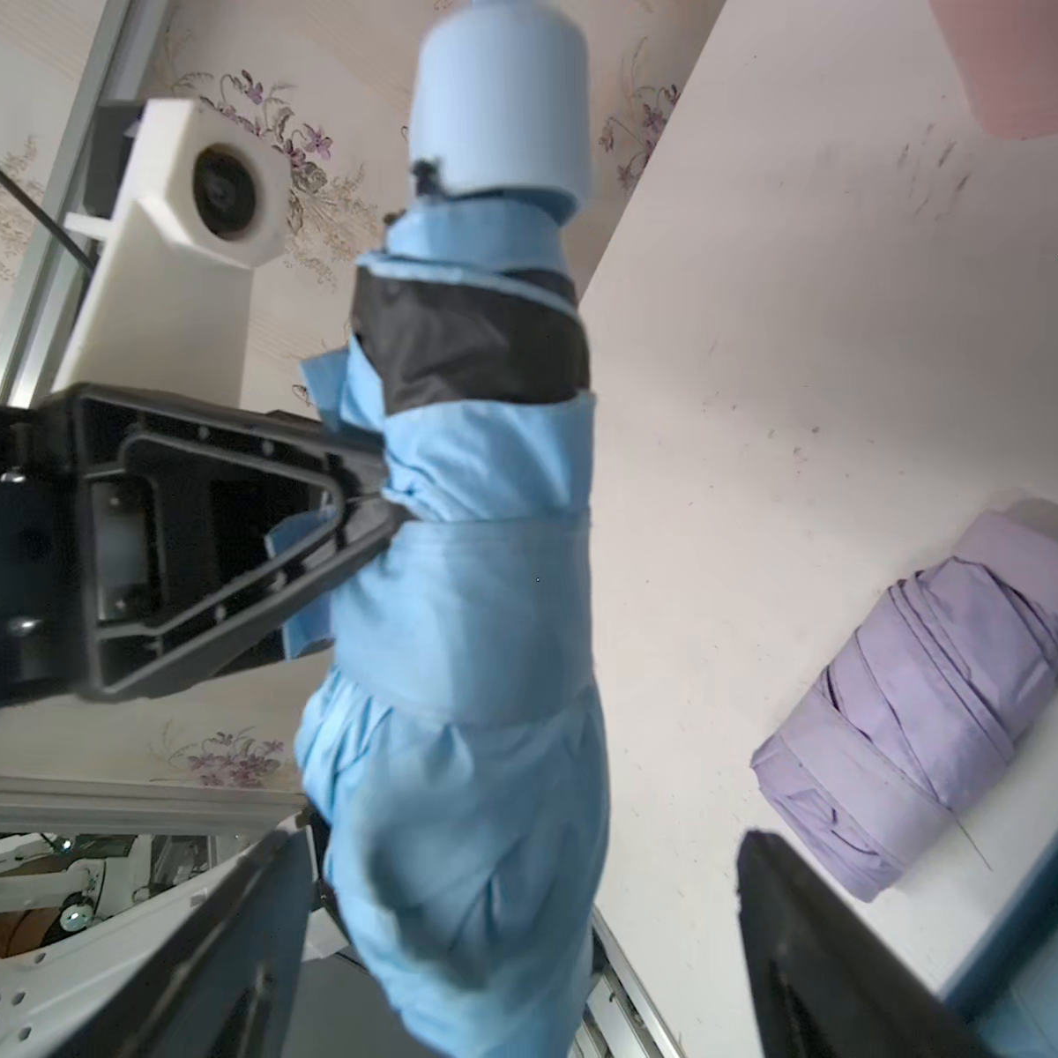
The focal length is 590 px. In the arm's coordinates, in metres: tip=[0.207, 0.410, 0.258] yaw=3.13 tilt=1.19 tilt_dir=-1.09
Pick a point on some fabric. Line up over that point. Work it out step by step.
Fabric: at (888, 751)
Spot straight below the gripper: (986, 870)
Offset right in the picture ≈ -0.011 m
Offset up in the picture ≈ 0.040 m
Picture right, in the arm's axes = (cos(yaw), sin(yaw)) = (cos(3.13), sin(3.13)) = (-1.000, 0.012)
Picture up, in the arm's axes = (-sin(yaw), cos(yaw)) = (-0.012, -1.000)
Move = offset right × picture right + offset up × picture up = -0.011 × (-1.000, 0.012) + 0.040 × (-0.012, -1.000) = (0.011, -0.040) m
Goal = tip + move = (0.207, 0.410) + (0.011, -0.040) = (0.218, 0.370) m
Distance to move = √(0.011² + (-0.040)²) = 0.041 m
Lined up to begin with (within 0.02 m)? 0.041 ≥ 0.02, so no
